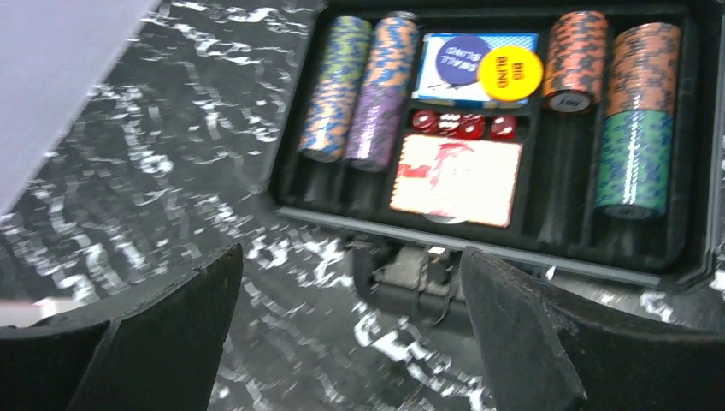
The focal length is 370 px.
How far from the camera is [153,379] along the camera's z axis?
85 millimetres

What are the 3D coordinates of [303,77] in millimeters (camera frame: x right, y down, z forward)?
(-48, -123, 345)

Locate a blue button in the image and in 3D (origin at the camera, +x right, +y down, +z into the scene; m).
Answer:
[457,53], at (0.089, -0.135, 0.319)

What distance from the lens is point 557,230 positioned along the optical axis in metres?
0.278

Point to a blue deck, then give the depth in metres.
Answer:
(432, 86), 0.322 metres

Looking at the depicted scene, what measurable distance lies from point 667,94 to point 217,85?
1.407 feet

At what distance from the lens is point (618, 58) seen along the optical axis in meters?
0.273

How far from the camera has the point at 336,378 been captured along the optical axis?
31.5 cm

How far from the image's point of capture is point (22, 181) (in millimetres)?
500

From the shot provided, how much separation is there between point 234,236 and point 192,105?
180mm

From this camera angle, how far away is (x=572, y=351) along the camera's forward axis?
0.241 ft

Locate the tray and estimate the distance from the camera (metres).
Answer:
[290, 163], 0.337 metres

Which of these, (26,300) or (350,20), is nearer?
(350,20)

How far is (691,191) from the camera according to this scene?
23.9 centimetres

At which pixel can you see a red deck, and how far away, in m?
(457, 181), 0.288 m

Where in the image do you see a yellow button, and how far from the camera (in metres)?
[510, 74], 0.297 metres

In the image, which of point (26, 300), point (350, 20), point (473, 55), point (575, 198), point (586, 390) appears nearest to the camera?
point (586, 390)

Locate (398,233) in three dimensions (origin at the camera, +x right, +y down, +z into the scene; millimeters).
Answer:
(32, 18, 274)

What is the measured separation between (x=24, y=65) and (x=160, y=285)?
1.728ft

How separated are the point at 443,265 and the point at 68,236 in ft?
1.498

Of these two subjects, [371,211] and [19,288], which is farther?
[19,288]

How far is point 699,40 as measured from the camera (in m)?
0.260
